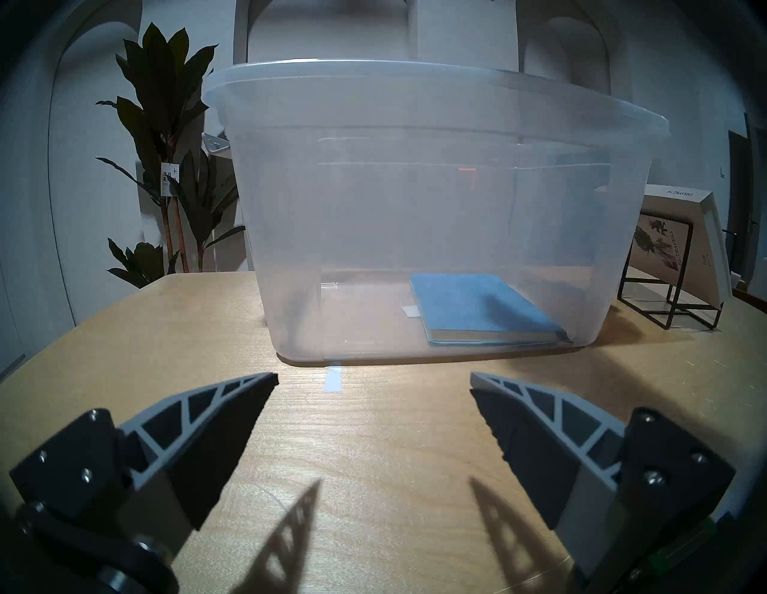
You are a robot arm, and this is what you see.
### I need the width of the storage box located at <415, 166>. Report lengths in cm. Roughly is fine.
23 cm

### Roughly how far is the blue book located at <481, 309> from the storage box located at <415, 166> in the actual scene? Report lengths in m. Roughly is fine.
0.13 m

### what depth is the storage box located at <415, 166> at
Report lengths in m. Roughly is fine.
0.20 m

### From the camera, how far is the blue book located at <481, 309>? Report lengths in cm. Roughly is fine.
25 cm

